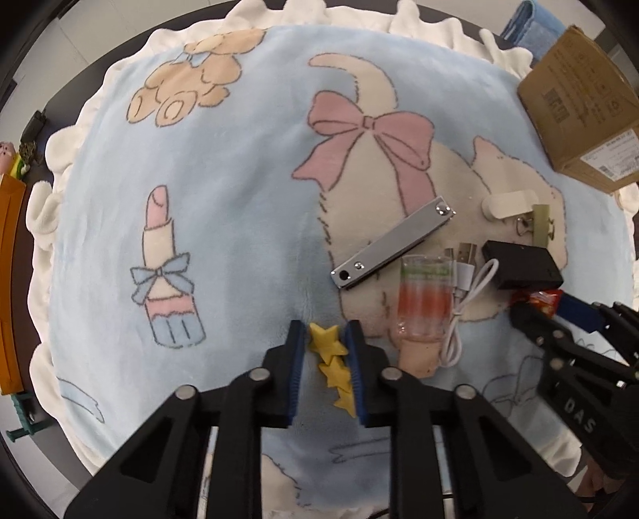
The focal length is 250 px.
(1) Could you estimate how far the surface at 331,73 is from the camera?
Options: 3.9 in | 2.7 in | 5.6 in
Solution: 5.6 in
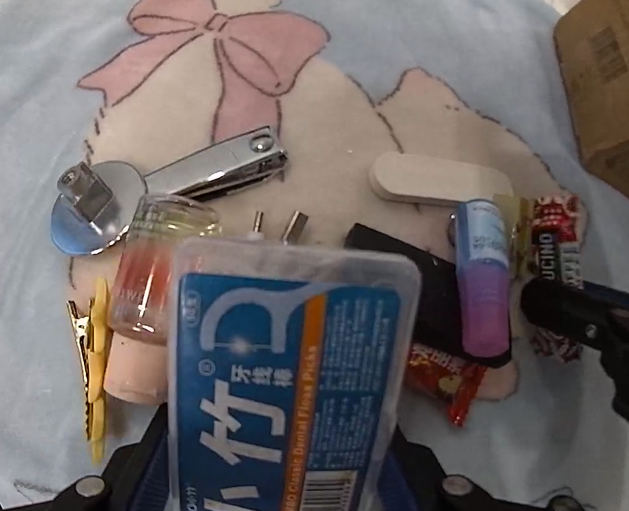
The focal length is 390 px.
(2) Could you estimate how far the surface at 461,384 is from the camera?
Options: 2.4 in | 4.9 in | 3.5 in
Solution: 4.9 in
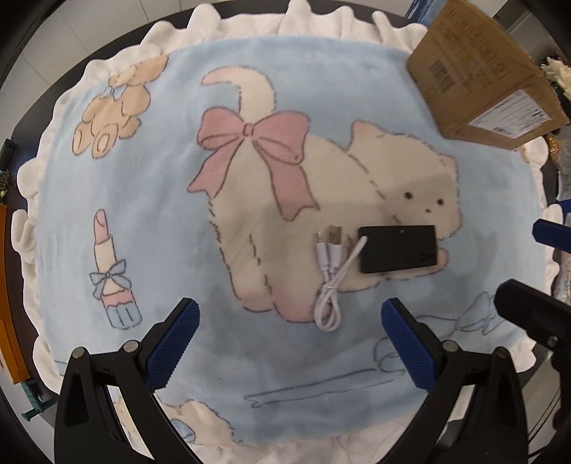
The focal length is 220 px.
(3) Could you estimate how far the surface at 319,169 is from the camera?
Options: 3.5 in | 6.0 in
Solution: 6.0 in
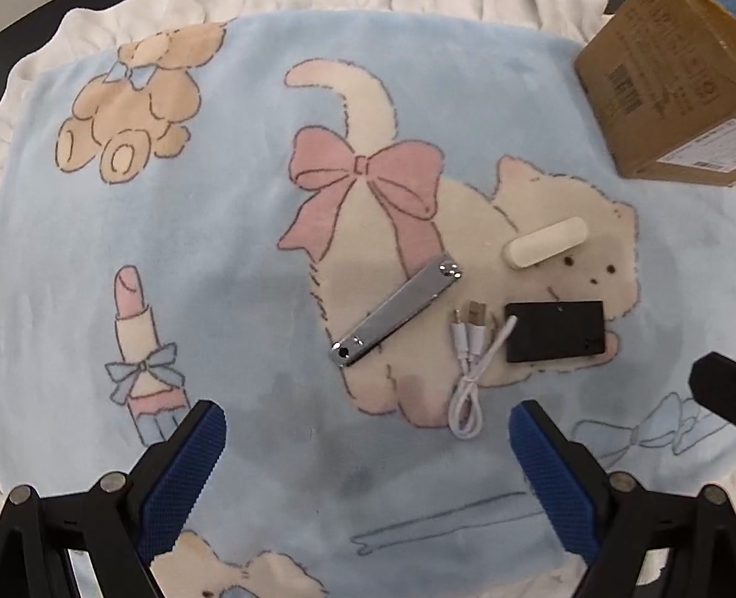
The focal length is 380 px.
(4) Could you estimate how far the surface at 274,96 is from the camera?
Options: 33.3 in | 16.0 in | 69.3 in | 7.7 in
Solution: 7.7 in
